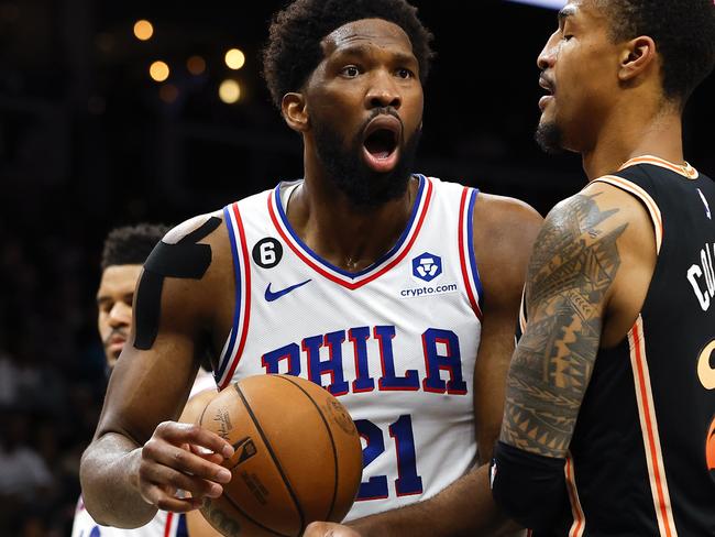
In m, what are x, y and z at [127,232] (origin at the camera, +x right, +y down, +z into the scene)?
(-0.99, -0.15, 10.77)

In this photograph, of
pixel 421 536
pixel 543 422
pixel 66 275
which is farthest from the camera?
pixel 66 275

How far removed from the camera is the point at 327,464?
18.9 ft

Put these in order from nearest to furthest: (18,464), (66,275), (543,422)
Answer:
1. (543,422)
2. (18,464)
3. (66,275)

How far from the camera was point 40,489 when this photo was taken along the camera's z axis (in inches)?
705

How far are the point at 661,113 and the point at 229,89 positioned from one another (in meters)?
23.5

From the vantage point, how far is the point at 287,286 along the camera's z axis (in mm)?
6992

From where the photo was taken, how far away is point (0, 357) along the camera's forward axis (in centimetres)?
2017

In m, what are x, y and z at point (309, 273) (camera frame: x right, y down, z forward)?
(-0.13, 0.01, 7.05)

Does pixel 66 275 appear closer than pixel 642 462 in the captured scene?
No

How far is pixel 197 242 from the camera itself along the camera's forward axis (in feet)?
23.1

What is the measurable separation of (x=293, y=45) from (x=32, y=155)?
65.9 feet

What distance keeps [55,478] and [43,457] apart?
405 millimetres

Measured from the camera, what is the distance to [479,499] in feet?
21.0

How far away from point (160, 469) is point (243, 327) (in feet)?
4.90

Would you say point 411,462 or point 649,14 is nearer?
point 649,14

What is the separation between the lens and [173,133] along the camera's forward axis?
27.7 meters

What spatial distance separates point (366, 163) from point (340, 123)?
0.60ft

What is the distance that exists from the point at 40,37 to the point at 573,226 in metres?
25.3

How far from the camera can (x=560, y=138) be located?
5.83 metres

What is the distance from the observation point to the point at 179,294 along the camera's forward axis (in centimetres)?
687

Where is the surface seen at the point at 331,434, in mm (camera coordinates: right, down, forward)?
(-60, 383, 5824)

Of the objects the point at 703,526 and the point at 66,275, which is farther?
the point at 66,275
